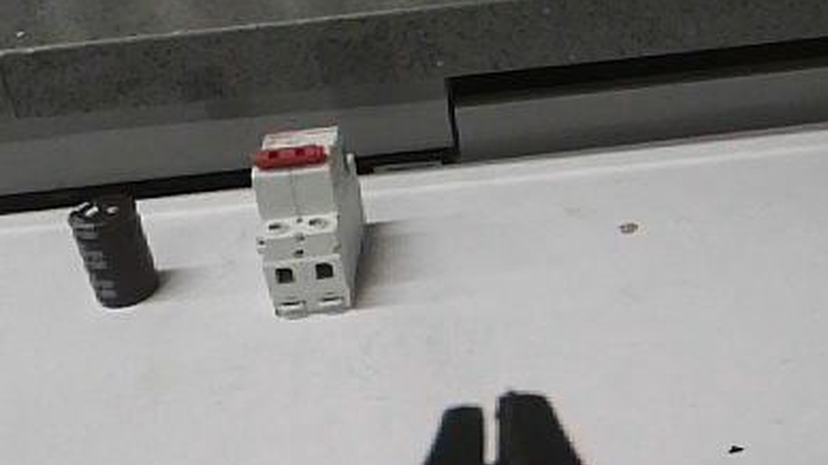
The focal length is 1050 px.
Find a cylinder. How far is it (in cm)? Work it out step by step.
Position in the image: (107, 231)
Endpoints: (96, 197), (134, 304)
Size in the image = sqrt((134 - 96)^2 + (304 - 197)^2) = 114 px
Actual size: about 5.3 cm
Depth = focal length * actual size / size in the image = 1050 * 5.3 / 114 = 48.8 cm
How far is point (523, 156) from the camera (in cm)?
59.3
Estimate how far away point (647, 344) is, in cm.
42.7
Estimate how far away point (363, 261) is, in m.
0.512
